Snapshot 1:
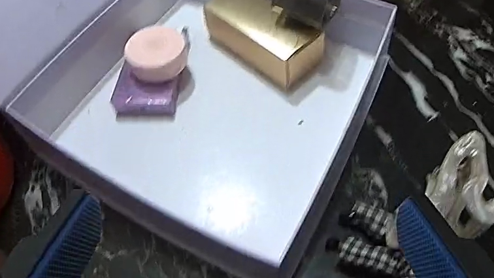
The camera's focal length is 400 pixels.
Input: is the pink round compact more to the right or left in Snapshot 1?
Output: Left
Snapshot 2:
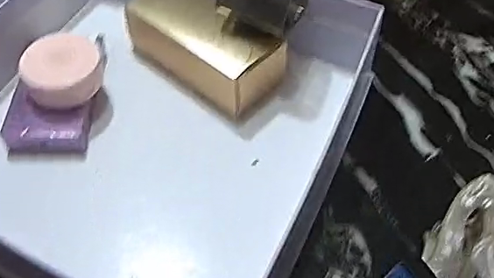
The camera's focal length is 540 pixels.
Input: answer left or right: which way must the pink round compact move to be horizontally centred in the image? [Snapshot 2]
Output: Right
